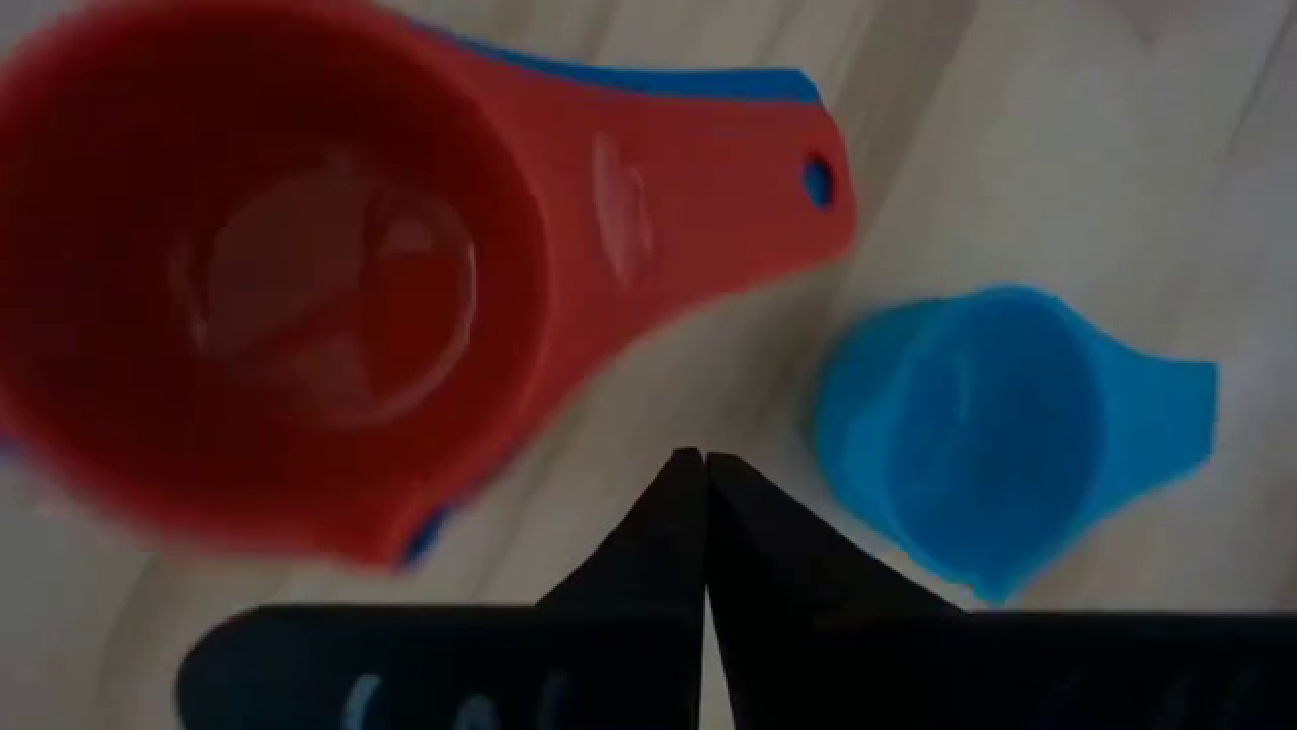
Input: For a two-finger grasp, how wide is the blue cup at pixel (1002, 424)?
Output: 8.7 cm
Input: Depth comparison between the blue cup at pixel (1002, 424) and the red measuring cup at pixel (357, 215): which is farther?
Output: The blue cup
